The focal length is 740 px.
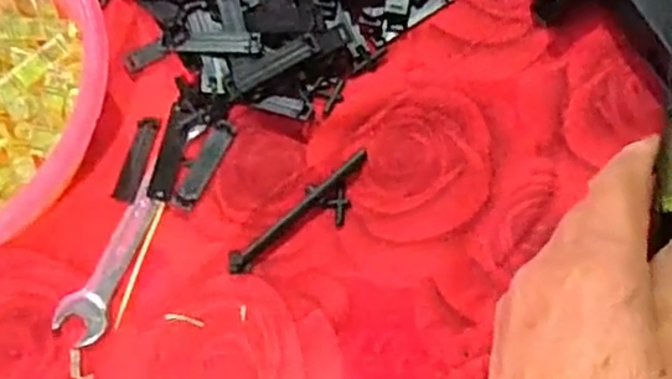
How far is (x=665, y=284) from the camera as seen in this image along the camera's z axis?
0.819 feet

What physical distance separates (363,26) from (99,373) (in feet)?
0.643

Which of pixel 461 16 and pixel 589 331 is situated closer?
pixel 589 331

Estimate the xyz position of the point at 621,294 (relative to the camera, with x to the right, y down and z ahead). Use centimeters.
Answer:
(8.8, 3.2, 22.8)

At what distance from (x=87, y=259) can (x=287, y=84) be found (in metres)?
0.118

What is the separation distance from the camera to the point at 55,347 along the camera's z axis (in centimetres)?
31.3

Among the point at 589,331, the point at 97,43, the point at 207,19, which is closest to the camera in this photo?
the point at 589,331

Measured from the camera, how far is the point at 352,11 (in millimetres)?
356

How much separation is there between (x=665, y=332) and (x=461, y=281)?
3.88 inches

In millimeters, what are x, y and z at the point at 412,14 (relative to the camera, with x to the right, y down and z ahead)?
(37, -85, 359)

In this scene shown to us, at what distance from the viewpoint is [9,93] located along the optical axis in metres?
0.324

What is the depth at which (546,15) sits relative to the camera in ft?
1.173

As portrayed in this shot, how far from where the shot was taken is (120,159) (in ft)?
1.114

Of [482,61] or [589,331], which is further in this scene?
[482,61]

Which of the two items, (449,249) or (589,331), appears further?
(449,249)

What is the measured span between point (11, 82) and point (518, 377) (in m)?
0.242

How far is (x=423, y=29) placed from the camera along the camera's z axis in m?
0.358

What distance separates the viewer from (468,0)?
14.26 inches

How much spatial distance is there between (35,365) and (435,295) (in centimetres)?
17.0

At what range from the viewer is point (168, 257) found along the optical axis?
1.070 feet

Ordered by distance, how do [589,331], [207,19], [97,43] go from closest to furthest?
[589,331]
[97,43]
[207,19]

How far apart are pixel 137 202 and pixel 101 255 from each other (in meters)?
0.028

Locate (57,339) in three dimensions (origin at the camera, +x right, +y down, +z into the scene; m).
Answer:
(-0.118, 0.064, 0.316)
